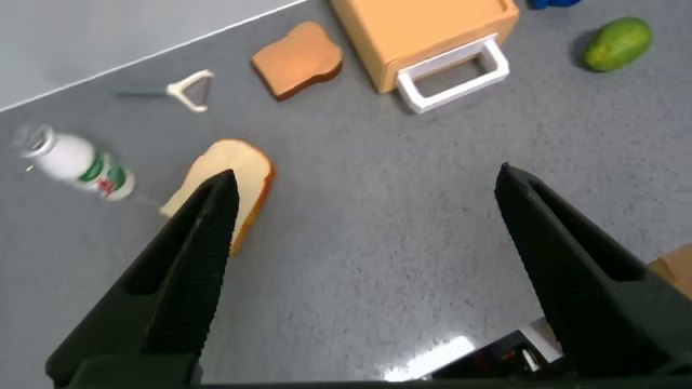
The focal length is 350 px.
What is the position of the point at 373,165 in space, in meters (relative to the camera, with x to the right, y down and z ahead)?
(0.046, -0.037, 0.476)

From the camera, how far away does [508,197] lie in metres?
0.113

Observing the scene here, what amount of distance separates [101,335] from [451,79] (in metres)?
0.528

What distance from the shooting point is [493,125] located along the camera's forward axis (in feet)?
1.609

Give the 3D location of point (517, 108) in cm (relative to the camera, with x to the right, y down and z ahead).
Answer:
(25.5, -12.1, 49.8)

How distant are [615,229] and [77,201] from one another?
71.3 cm

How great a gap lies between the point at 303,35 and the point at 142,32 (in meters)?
0.229

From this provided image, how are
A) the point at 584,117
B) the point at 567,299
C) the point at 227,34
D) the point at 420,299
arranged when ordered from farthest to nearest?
1. the point at 227,34
2. the point at 584,117
3. the point at 420,299
4. the point at 567,299

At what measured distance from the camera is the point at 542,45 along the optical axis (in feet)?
1.729

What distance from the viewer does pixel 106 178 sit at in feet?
1.355

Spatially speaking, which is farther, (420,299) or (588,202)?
(588,202)

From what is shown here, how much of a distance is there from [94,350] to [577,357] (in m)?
0.102

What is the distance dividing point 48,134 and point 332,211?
313mm

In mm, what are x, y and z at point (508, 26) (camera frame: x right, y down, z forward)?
(229, -225, 468)

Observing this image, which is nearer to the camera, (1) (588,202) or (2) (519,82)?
(1) (588,202)

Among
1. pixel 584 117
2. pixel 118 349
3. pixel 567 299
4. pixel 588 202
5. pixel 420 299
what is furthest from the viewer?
pixel 584 117

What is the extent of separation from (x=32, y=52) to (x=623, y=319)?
63.4cm

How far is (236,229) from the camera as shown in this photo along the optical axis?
1.421 feet

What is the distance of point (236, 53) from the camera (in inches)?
20.82

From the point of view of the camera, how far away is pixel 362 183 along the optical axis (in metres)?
0.469

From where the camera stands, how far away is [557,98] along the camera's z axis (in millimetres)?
501

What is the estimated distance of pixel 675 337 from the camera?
6.2 cm

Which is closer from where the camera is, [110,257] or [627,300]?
[627,300]
